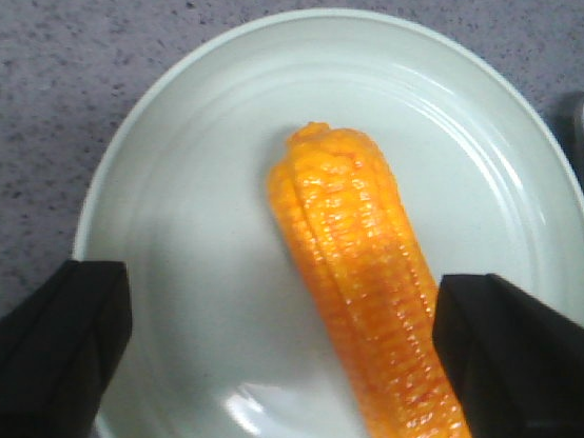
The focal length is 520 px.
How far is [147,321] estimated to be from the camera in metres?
0.178

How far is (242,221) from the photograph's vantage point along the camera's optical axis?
19.7 centimetres

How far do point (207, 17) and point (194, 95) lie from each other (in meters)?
0.046

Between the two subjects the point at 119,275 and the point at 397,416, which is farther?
the point at 397,416

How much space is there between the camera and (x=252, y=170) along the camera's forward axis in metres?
0.200

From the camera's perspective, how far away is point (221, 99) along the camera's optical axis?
19.4 cm

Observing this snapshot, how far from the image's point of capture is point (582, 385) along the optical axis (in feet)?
0.244

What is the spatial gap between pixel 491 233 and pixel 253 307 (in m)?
0.106

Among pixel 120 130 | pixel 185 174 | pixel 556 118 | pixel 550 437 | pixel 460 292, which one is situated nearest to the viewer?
pixel 550 437

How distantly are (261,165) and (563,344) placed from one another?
139 mm

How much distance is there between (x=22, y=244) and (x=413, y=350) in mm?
136

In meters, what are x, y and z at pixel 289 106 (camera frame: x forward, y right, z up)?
(0.206, -0.001, 0.045)

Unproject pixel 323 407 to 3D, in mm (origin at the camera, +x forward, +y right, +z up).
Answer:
(195, 11, -69)

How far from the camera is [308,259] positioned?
6.79 inches

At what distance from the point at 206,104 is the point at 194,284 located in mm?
66

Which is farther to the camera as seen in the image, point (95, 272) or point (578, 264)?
point (578, 264)

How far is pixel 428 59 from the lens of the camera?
0.209 metres

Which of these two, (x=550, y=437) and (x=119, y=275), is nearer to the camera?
(x=550, y=437)

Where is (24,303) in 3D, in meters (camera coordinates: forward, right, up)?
(0.091, -0.046, -0.015)

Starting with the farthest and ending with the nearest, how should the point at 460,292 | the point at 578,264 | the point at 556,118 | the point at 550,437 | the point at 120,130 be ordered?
the point at 556,118 > the point at 578,264 > the point at 120,130 > the point at 460,292 > the point at 550,437

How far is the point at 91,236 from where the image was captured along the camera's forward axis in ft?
0.535

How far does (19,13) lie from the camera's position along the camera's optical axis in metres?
0.191

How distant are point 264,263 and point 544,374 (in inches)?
4.99
